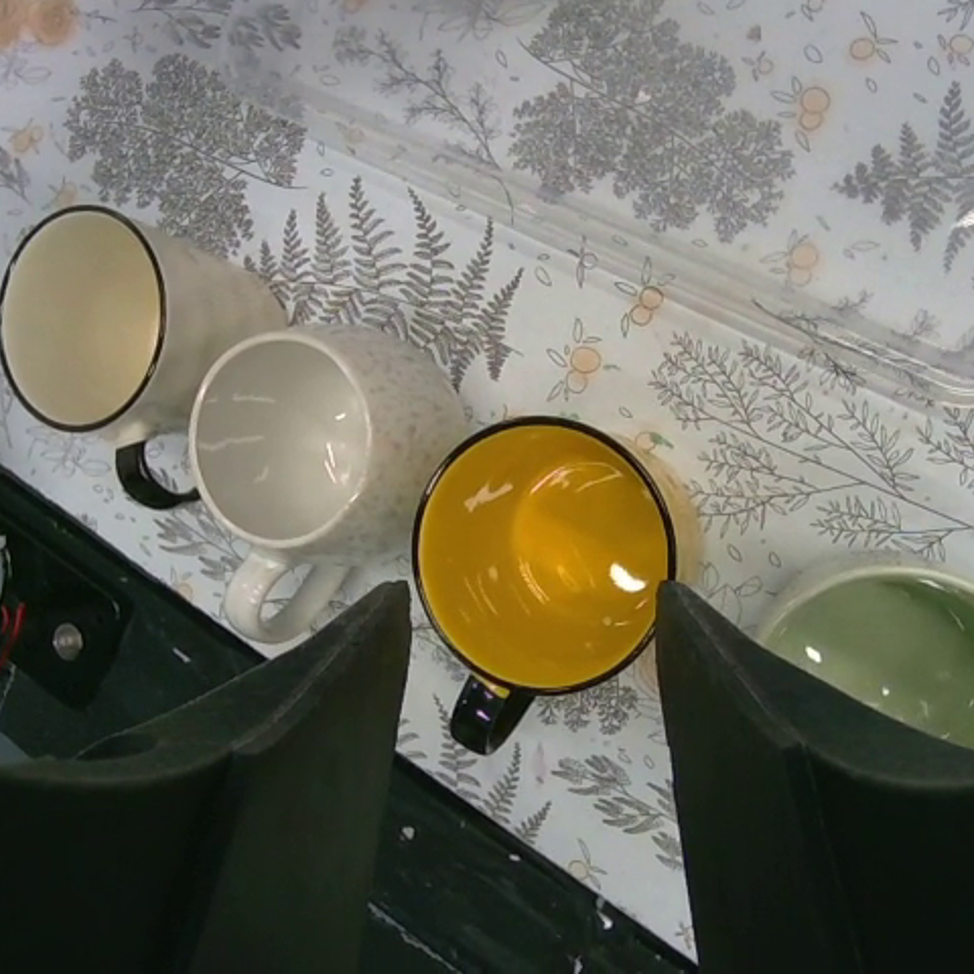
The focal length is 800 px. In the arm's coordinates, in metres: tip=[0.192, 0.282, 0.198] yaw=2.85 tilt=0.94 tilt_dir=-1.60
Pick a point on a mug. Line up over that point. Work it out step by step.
Mug: at (116, 315)
Spot straight below the gripper: (686, 553)
Error right in the picture ~ -0.236 m
Error up in the picture ~ 0.101 m
Picture right, in the arm's axes = (cos(yaw), sin(yaw)) = (cos(2.85), sin(2.85)) = (-0.958, 0.287)
Picture up, in the arm's axes = (-sin(yaw), cos(yaw)) = (-0.287, -0.958)
Move = error right * picture right + error up * picture up = -0.236 * (-0.958, 0.287) + 0.101 * (-0.287, -0.958) = (0.197, -0.164) m
Target = tip + move = (0.192, 0.282) + (0.197, -0.164) = (0.389, 0.118) m
Distance to move = sqrt(0.197**2 + (-0.164)**2) = 0.256 m
Lined up before moving (within 0.02 m)? 0.256 >= 0.02, so no
